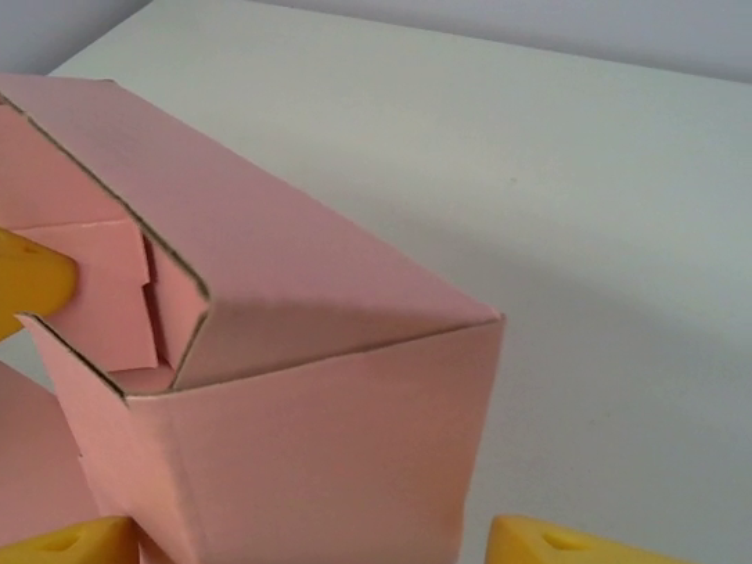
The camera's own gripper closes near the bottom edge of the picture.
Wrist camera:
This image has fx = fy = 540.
[request] If I want the jaws centered on the box at [309, 457] vertically in the wrist view, how far up or down do I go? Reply in plain English.
[reply] That's 2.3 centimetres up, gripper frame.
[request] How far should you strafe to line up with the box at [309, 457]? Reply in plain English.
[reply] Best guess: 0.1 centimetres left.
[request] Depth reading at the box at [309, 457]? Reply in plain English.
[reply] Depth: 7.7 centimetres.
